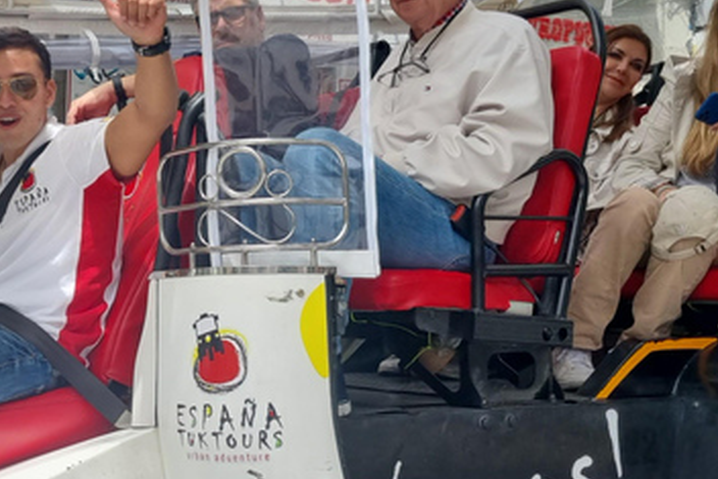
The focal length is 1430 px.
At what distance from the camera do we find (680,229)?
472 centimetres

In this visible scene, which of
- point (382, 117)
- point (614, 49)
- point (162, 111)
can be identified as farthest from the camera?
point (614, 49)

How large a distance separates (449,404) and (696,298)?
1087mm

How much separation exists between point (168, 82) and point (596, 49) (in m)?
1.47

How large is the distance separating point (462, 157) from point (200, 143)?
0.79m

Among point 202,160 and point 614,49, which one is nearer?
point 202,160

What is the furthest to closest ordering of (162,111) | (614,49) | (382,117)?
(614,49) > (382,117) > (162,111)

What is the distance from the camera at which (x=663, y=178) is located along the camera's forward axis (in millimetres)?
5256

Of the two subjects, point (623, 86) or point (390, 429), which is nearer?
point (390, 429)

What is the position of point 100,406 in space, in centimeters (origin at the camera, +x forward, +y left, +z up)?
(390, 71, -46)

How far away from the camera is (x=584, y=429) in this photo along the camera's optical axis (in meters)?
4.43

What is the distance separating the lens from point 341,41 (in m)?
3.95

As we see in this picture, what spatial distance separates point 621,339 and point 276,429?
1.56m

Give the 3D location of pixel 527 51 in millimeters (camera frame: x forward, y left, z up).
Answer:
(4346, -498, 561)

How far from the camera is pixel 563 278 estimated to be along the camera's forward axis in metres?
4.41

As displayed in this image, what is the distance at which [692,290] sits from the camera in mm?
4795

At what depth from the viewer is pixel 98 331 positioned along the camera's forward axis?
13.3 feet

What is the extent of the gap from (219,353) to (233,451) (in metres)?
0.25

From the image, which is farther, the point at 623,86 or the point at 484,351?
the point at 623,86

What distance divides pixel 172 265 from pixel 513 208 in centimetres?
106

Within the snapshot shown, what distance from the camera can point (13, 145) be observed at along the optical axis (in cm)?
422

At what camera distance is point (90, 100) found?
525 cm

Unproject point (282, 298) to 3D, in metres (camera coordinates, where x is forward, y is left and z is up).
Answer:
(3.61, 0.19, -0.15)
